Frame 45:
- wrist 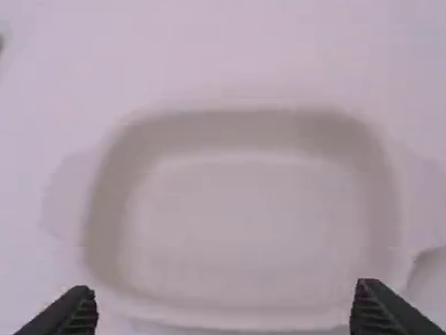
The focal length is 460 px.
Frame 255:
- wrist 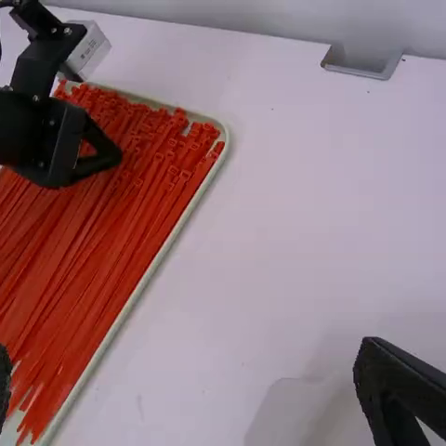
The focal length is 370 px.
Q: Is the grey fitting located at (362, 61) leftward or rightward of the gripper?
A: right
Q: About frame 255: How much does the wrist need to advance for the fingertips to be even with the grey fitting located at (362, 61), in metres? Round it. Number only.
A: 0.31
